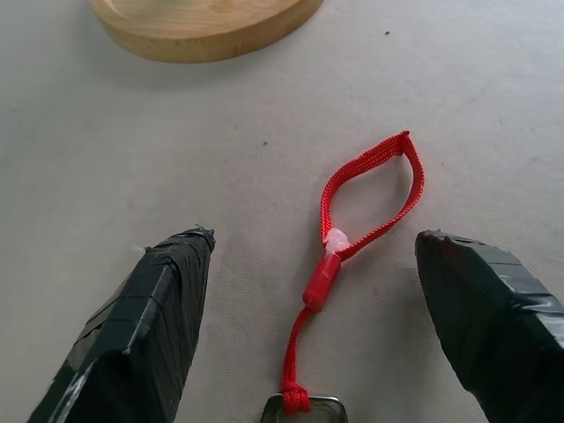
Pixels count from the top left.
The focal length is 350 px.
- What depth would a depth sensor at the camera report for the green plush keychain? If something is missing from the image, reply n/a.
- n/a
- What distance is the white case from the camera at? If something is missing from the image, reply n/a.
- n/a
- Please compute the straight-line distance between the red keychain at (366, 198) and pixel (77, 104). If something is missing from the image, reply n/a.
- about 0.14 m
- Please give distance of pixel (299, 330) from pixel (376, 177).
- about 0.06 m
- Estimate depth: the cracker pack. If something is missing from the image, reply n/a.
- n/a
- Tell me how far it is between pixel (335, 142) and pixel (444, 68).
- about 0.06 m
